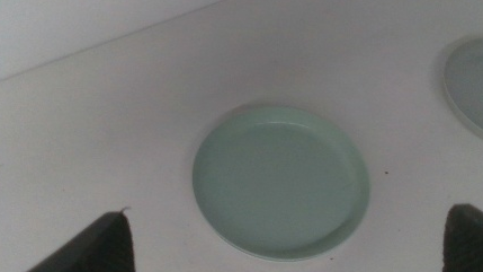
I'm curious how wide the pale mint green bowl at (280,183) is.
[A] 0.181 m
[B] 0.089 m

A

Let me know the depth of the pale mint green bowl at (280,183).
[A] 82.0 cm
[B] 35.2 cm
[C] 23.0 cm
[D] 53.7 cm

D

